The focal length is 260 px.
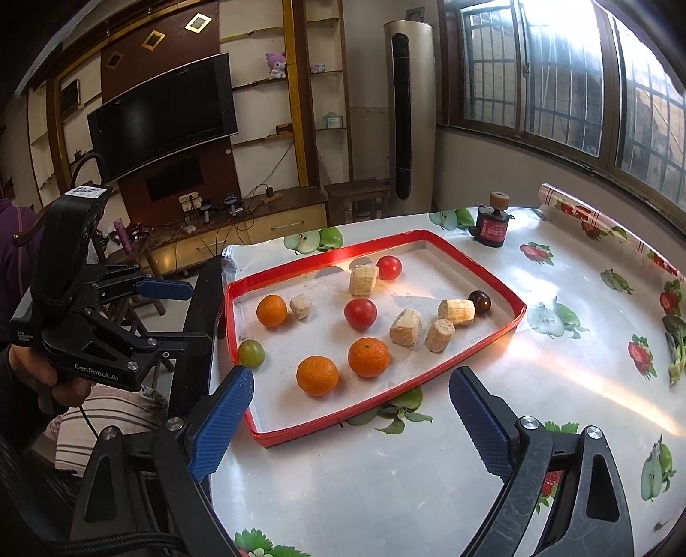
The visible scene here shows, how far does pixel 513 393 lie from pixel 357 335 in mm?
169

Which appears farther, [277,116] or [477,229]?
[277,116]

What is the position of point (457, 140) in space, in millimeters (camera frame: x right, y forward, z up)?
(818, 1635, 1176)

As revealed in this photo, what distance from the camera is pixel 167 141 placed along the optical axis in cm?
138.7

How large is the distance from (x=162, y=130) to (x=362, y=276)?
7.004 feet

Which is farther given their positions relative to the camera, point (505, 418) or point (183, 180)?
point (183, 180)

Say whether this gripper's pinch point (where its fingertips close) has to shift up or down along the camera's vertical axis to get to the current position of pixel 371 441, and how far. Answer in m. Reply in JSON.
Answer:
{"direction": "down", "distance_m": 0.079}

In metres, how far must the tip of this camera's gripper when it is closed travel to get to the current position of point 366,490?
0.11

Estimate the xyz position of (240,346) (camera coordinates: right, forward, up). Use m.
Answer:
(-0.106, 0.238, -0.050)

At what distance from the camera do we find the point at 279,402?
0.21 metres

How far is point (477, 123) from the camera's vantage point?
150.6 centimetres

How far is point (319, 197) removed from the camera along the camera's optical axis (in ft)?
6.04

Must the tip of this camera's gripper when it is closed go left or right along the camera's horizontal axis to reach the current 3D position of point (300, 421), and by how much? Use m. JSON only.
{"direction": "left", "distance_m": 0.042}

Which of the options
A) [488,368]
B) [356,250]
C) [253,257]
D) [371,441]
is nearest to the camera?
[371,441]

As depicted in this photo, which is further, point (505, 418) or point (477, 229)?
point (477, 229)

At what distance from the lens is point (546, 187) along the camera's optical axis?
1.452ft

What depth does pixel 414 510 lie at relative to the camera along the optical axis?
0.14 meters

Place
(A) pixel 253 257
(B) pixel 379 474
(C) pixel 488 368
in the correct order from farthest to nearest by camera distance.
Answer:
(A) pixel 253 257
(C) pixel 488 368
(B) pixel 379 474

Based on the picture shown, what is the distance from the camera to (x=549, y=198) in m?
0.43

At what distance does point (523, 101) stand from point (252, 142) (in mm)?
1959

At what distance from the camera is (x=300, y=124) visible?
1679mm

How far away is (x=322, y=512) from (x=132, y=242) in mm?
1959

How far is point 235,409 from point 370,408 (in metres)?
0.13

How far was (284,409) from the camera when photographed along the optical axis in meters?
0.21

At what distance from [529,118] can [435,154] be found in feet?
3.04

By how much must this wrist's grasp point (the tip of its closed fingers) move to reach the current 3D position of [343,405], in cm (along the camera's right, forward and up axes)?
(-0.6, 8.1, -5.7)

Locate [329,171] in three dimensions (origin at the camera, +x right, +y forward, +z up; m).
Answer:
(-0.165, 2.007, 1.019)
